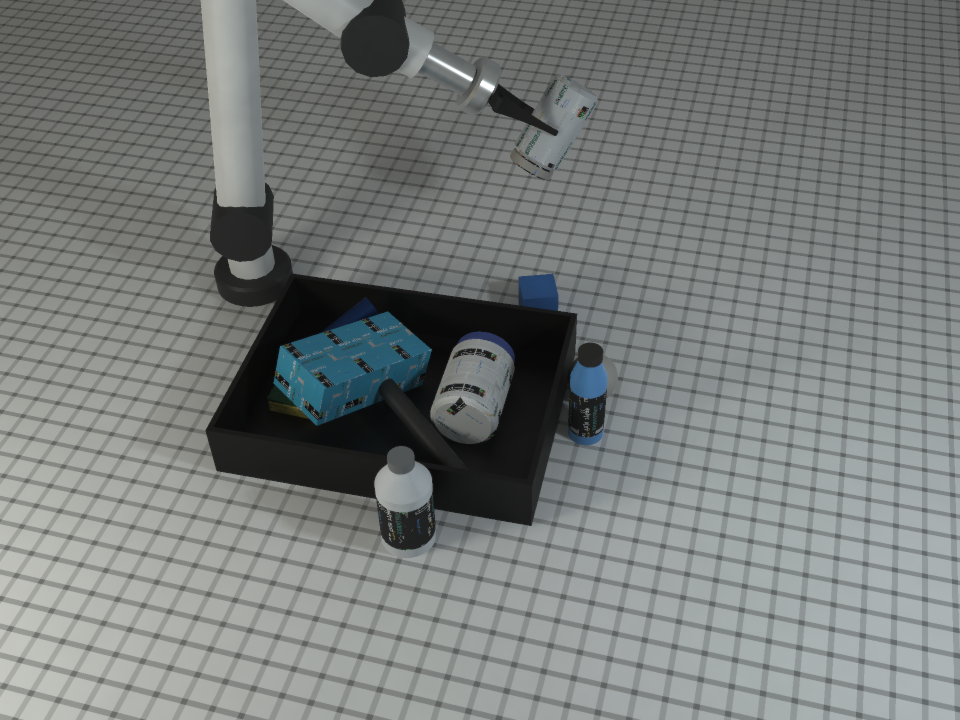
What's the distance from my viewpoint to the bottle seen at (405, 504)? In meters, please. -> As far as I can tell, the bottle seen at (405, 504) is 1.26 metres from the camera.
How far is the jar seen at (473, 388) away from the cube seen at (538, 292)? In meters, please. -> Straight-line distance, the jar seen at (473, 388) to the cube seen at (538, 292): 0.24 metres.
Could you estimate how far the cube seen at (538, 292) is from the camera? In meters, please. -> Measured from the camera, the cube seen at (538, 292) is 1.59 metres away.
From where this photo was taken, how far away is the jar seen at (473, 388)? In meters, please. -> The camera is separated from the jar seen at (473, 388) by 1.41 metres.
If I'm looking through this camera, how far away is the surface at (710, 166)? In meters, please. -> From where the picture was taken, the surface at (710, 166) is about 1.88 metres away.
